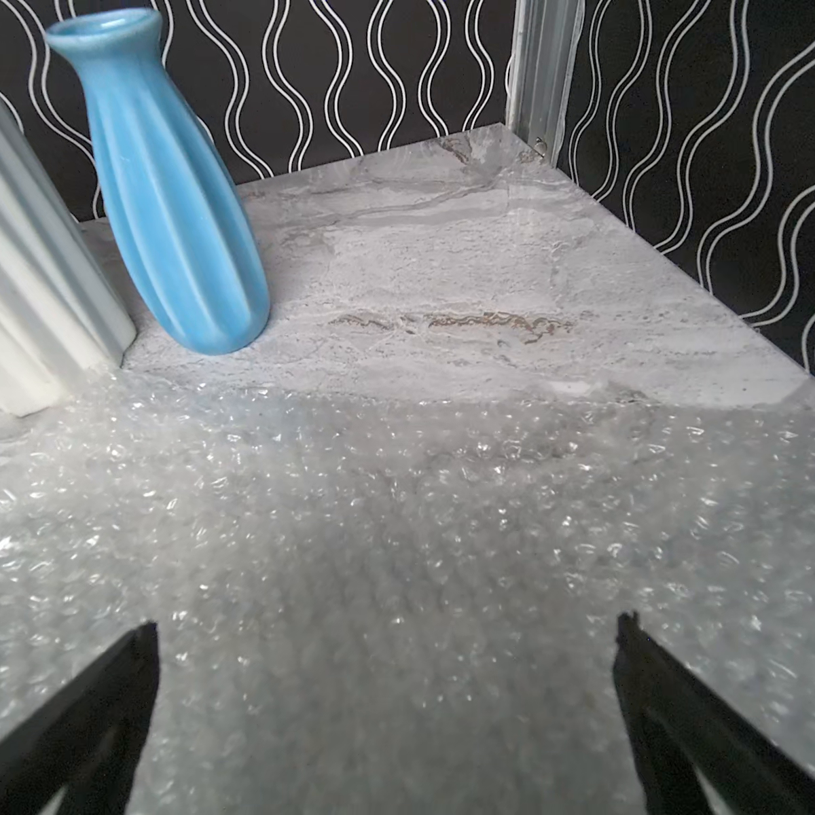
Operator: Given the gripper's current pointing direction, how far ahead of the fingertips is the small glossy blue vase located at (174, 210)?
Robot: 134 mm.
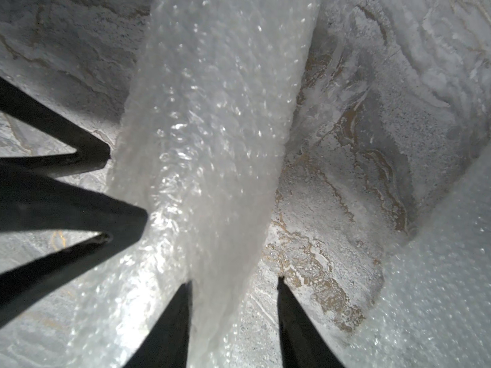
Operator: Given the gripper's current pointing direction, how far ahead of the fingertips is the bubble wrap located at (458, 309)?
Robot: 70 mm.
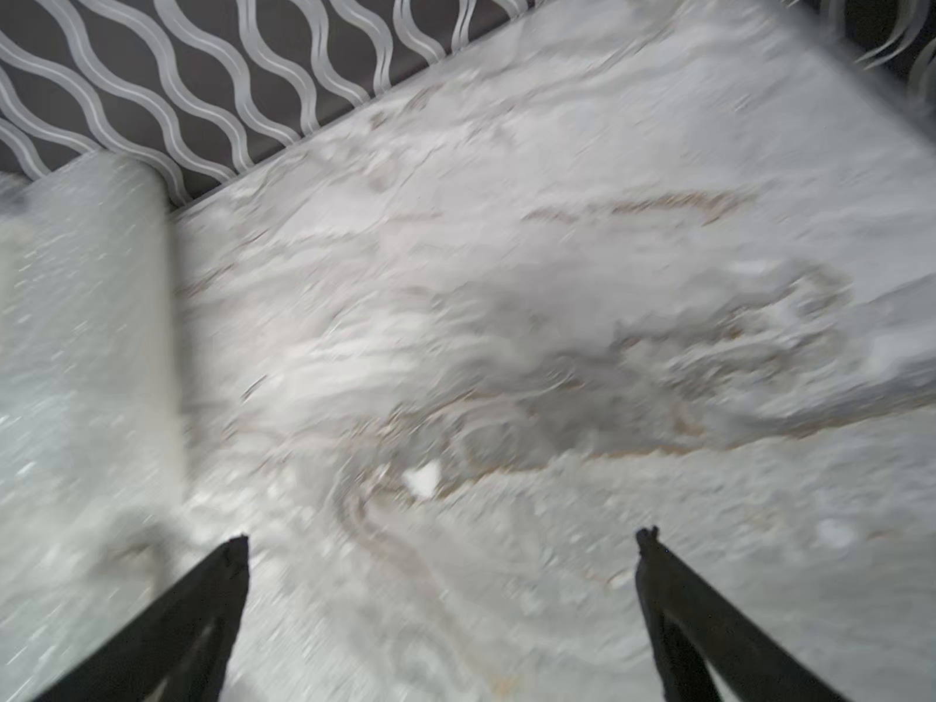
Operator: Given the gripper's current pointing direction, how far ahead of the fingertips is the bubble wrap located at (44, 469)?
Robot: 91 mm.
